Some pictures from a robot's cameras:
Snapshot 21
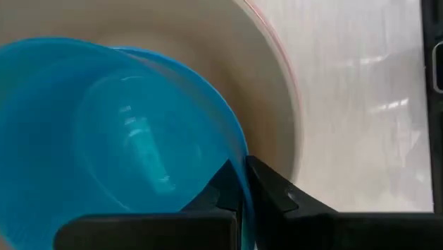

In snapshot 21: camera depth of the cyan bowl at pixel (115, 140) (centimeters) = 14
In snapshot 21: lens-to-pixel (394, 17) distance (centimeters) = 20
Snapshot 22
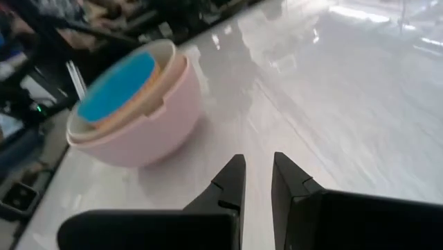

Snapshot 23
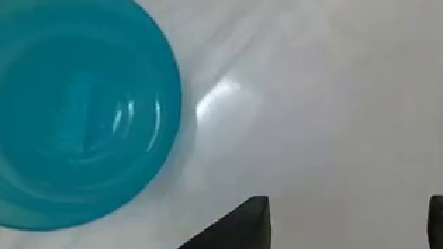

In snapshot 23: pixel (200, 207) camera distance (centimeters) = 24
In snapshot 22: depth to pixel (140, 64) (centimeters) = 33
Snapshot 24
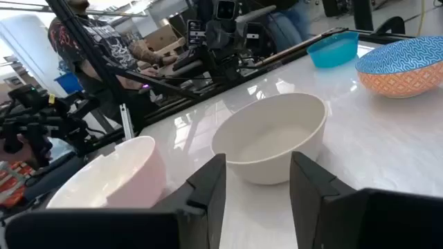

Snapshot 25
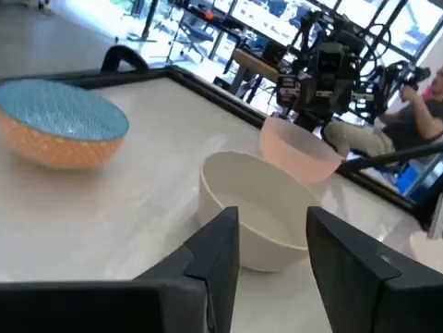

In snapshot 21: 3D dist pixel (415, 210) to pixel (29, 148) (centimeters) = 29
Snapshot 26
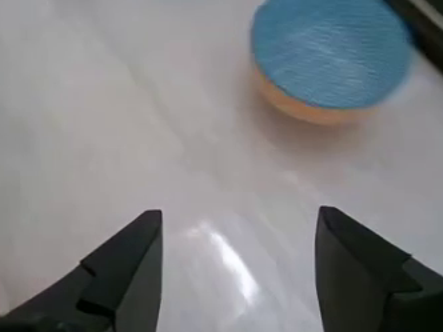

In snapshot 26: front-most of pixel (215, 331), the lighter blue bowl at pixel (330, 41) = pixel (215, 331)
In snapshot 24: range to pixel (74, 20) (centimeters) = 64
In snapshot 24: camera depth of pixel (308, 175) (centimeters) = 7
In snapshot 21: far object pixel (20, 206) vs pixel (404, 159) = pixel (404, 159)
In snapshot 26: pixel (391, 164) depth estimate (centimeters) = 34
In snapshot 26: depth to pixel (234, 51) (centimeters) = 38
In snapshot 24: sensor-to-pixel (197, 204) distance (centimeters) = 6
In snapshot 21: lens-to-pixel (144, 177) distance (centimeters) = 14
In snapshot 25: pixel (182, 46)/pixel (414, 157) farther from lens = pixel (182, 46)
